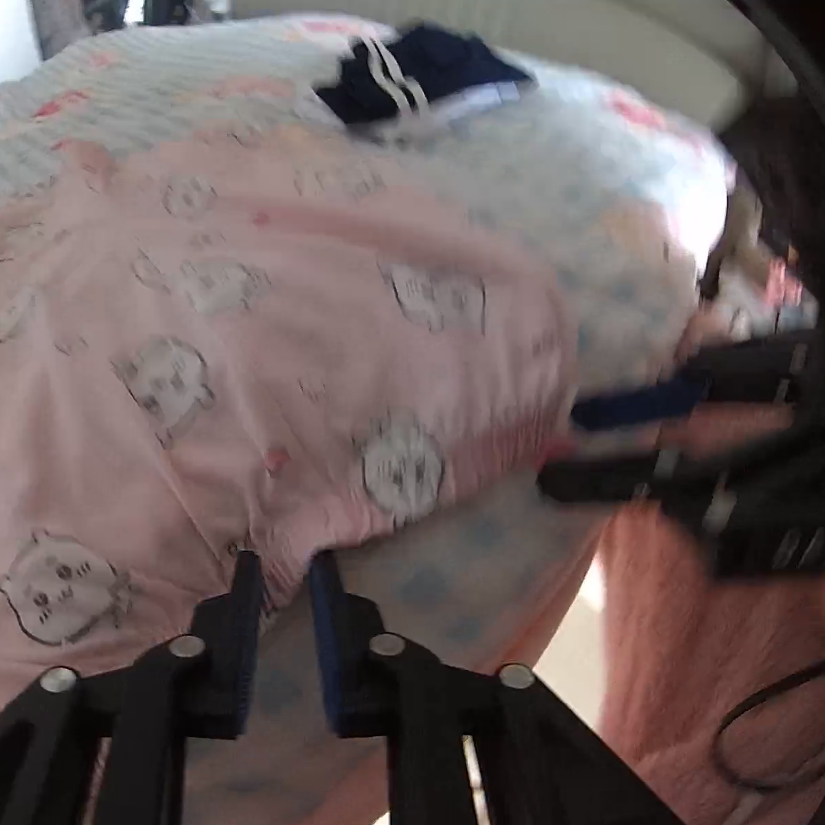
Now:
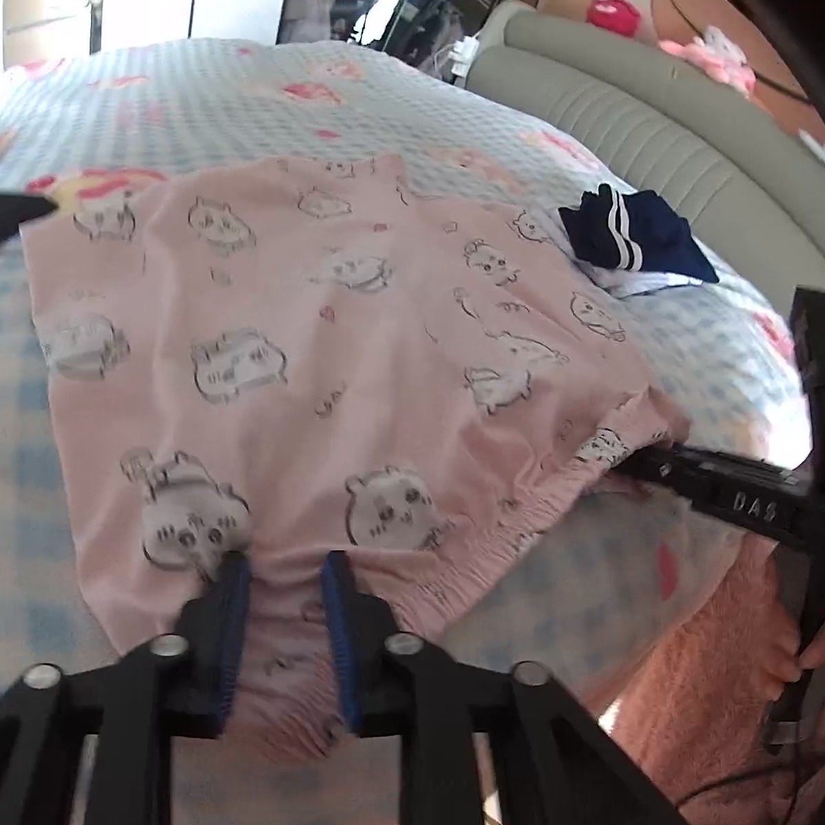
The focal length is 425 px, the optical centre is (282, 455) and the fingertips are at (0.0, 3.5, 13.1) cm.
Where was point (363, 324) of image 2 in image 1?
[9, 380]
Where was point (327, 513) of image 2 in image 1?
out of view
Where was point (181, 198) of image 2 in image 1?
out of view
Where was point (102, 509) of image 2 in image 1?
out of view
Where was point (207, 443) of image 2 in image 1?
out of view
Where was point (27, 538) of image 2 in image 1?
out of view
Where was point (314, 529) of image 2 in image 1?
out of view
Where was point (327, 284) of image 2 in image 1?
out of view
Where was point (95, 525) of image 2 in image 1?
out of view
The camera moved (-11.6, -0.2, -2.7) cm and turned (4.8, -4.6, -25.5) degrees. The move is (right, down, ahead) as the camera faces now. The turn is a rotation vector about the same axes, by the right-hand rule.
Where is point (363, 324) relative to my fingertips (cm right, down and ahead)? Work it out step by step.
Match in image 1: (9, 380)
Lens distortion: too large to triangulate
Depth by eye: about 18.2 cm
Right of the camera: about 3.7 cm
Down from the camera: about -5.9 cm
From the fingertips = (right, down, depth) - fingertips = (3.7, -5.9, 18.2) - (0.0, 3.5, 13.1) = (3.7, -9.4, 5.1) cm
Between the fingers? no
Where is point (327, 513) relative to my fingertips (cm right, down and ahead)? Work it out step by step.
Match in image 1: out of view, so can't triangulate
Depth by eye: about 13.3 cm
Right of the camera = (x - centre x) * depth / focal length = (327 - 282) * 13.3 / 425 = 1.4 cm
Down from the camera = (y - centre y) * depth / focal length = (513 - 455) * 13.3 / 425 = 1.8 cm
From the fingertips = (right, down, depth) - fingertips = (1.4, 1.8, 13.3) - (0.0, 3.5, 13.1) = (1.4, -1.7, 0.2) cm
Between the fingers? maybe
